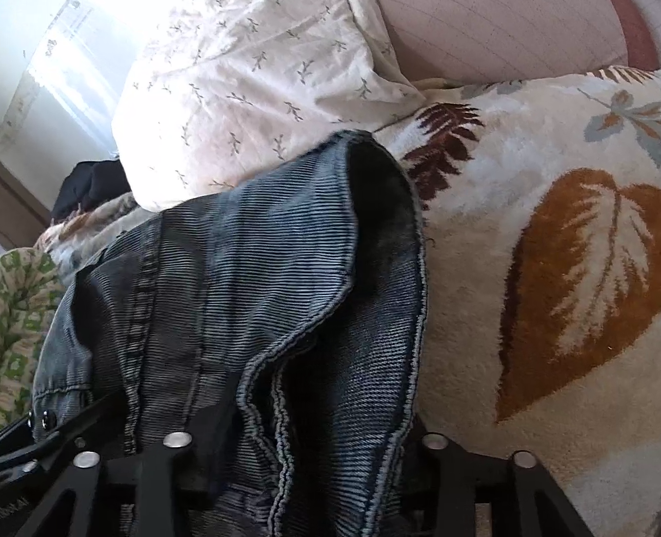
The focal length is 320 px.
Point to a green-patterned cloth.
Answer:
[1, 326]

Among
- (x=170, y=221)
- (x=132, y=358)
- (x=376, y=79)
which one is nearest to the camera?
(x=132, y=358)

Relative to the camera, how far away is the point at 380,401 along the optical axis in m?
0.084

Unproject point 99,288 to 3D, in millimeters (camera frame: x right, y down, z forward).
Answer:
(-124, 8, 137)

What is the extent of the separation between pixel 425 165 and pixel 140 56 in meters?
0.430

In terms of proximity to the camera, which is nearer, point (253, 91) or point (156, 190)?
point (253, 91)

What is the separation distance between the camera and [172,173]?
0.320 metres

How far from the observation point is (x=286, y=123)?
0.282 metres

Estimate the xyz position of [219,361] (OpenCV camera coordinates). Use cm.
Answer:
(-4.7, 3.9, 12.3)

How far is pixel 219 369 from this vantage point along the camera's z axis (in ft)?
0.400

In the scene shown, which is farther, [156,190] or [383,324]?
[156,190]

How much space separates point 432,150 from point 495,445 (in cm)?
19.4

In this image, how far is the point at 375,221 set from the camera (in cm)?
11.6

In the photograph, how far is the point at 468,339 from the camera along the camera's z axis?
0.130m

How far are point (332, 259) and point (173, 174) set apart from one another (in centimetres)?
29.4

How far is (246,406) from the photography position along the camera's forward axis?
0.305ft

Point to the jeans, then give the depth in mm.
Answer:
[227, 275], 139 mm

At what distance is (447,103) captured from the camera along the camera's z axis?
0.265 m
